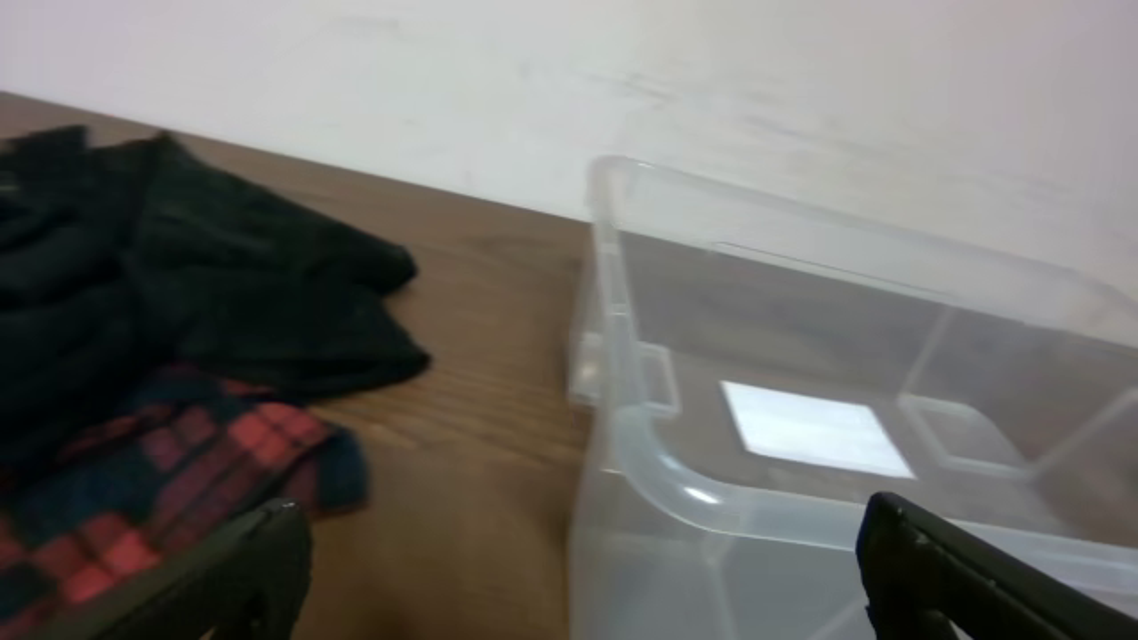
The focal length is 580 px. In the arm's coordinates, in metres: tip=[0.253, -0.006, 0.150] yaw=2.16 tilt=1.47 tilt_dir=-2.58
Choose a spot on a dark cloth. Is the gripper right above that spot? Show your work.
Dark cloth: at (207, 445)
Going straight down, the gripper lands: below the picture
Offset right in the picture: about -0.125 m
Offset up in the picture: about 0.115 m
Picture right, in the arm's axes = (cos(yaw), sin(yaw)) = (cos(2.16), sin(2.16)) = (-0.556, 0.831)
Picture up, in the arm's axes = (-sin(yaw), cos(yaw)) = (-0.831, -0.556)
Move = offset right * picture right + offset up * picture up = -0.125 * (-0.556, 0.831) + 0.115 * (-0.831, -0.556) = (-0.026, -0.168) m
New position = tip + move = (0.253, -0.006) + (-0.026, -0.168) = (0.227, -0.174) m
Distance to move = sqrt((-0.026)^2 + (-0.168)^2) = 0.170 m
Lined up (within 0.02 m)? 0.170 >= 0.02, so no
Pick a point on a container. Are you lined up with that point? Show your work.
Container: at (827, 358)
Going straight down, the gripper lands: below the picture
Offset right in the picture: about 0.235 m
Offset up in the picture: about 0.295 m
Picture right, in the arm's axes = (cos(yaw), sin(yaw)) = (cos(2.16), sin(2.16)) = (-0.556, 0.831)
Picture up, in the arm's axes = (-sin(yaw), cos(yaw)) = (-0.831, -0.556)
Move = offset right * picture right + offset up * picture up = 0.235 * (-0.556, 0.831) + 0.295 * (-0.831, -0.556) = (-0.376, 0.031) m
New position = tip + move = (0.253, -0.006) + (-0.376, 0.031) = (-0.123, 0.025) m
Distance to move = sqrt((-0.376)^2 + 0.031^2) = 0.377 m
Lined up (within 0.02 m)? 0.377 >= 0.02, so no
